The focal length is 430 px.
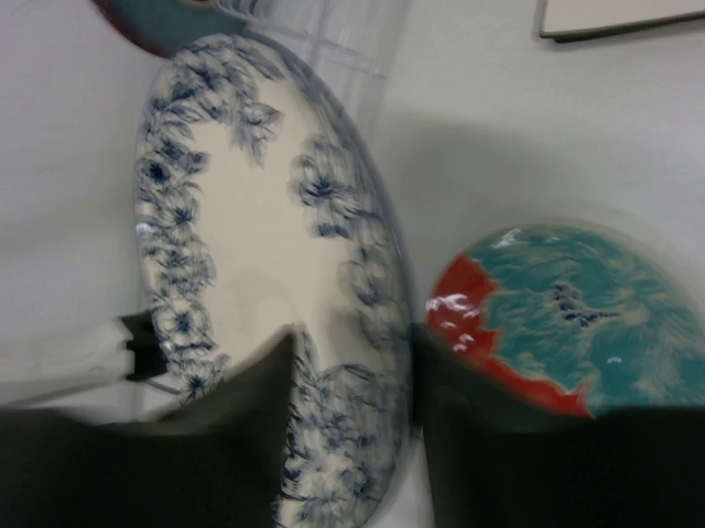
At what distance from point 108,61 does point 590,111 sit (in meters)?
0.740

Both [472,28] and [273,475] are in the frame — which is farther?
[472,28]

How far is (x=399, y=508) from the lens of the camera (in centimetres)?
46.1

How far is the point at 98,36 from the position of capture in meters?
0.686

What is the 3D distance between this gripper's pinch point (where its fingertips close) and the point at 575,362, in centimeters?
23.9

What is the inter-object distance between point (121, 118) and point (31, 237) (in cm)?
25.4

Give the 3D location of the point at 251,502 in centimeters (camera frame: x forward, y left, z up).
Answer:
(7.2, 1.8, -4.0)

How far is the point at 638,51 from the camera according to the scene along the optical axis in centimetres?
27.9

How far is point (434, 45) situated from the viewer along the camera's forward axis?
38.0cm

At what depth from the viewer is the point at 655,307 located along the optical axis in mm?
271

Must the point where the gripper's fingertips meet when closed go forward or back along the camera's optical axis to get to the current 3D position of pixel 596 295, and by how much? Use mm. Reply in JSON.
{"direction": "forward", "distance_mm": 150}

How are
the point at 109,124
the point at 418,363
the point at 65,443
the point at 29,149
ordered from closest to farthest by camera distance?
the point at 65,443 < the point at 418,363 < the point at 29,149 < the point at 109,124

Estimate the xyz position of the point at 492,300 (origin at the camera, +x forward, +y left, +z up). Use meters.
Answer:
(0.353, -0.110, -0.028)

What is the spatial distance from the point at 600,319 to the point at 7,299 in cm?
89.2

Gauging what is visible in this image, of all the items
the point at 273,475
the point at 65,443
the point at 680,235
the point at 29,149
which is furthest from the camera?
the point at 29,149

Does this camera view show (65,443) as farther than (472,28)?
No

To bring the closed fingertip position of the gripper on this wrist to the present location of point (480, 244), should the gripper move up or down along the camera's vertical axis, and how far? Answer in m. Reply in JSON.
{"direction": "up", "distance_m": 0.041}

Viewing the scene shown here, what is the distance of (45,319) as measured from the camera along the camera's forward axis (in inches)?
31.28

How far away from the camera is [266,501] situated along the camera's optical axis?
8.2 centimetres

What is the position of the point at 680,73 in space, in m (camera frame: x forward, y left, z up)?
(0.266, -0.200, 0.120)

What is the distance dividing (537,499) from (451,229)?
0.353m

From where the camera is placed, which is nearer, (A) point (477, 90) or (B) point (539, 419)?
(B) point (539, 419)

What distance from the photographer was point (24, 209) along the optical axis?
27.85 inches

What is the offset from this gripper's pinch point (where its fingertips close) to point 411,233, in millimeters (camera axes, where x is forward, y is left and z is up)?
(270, -54, 55)

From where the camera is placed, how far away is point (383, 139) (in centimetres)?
42.9

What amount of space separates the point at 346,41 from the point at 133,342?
0.421 meters

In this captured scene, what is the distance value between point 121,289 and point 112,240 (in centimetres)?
10.8
